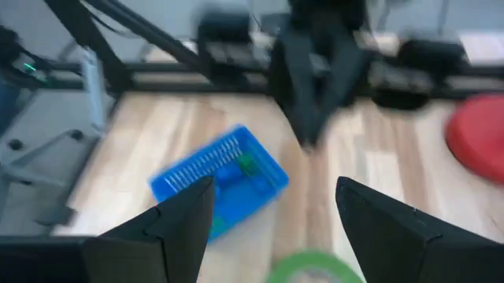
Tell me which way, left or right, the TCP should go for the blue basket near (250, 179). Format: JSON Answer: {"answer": "left"}
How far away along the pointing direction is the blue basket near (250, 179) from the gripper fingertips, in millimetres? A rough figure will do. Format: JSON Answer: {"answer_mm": 246}
